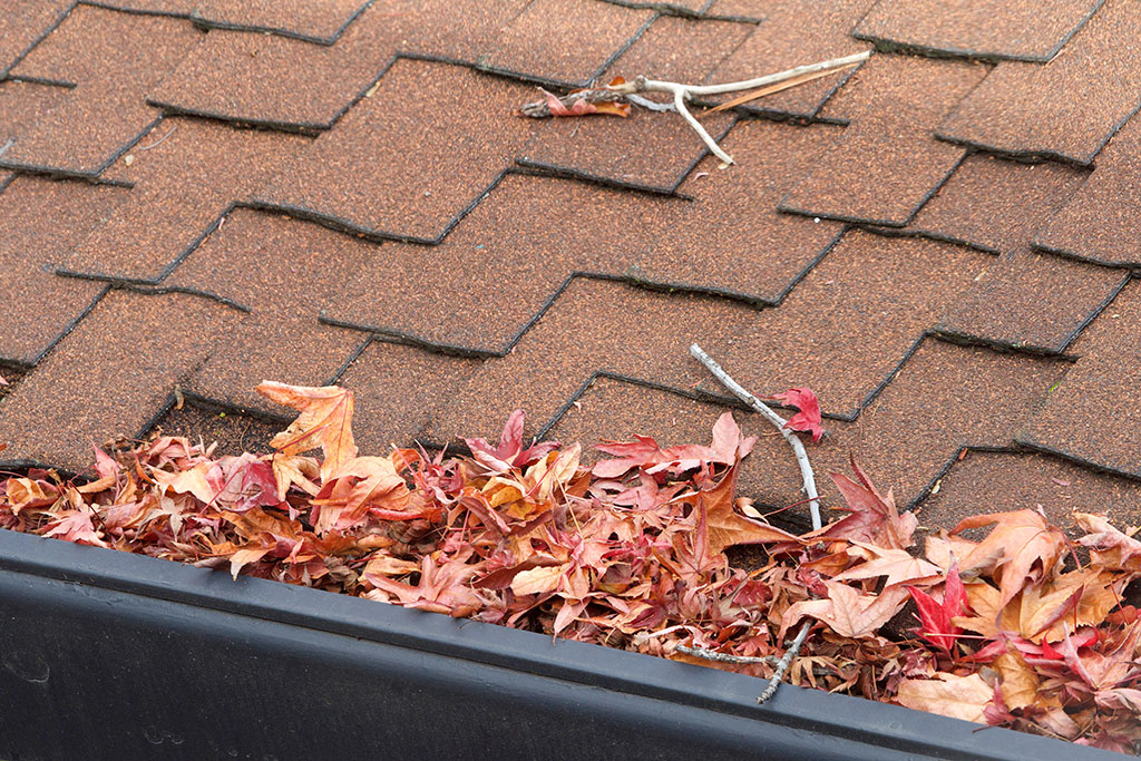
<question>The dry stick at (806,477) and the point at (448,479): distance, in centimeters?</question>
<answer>Somewhere around 23.9 cm.</answer>
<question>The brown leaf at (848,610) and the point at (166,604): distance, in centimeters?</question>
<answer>Somewhere around 42.1 cm.</answer>
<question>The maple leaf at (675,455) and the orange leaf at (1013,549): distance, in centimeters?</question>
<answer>Somewhere around 22.4 cm.</answer>
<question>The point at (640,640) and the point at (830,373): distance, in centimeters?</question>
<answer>Somewhere around 23.3 cm.</answer>
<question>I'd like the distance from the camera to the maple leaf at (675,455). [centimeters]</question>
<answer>Around 117.9 cm.</answer>
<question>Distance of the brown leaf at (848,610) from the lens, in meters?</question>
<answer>Around 1.081 m.</answer>
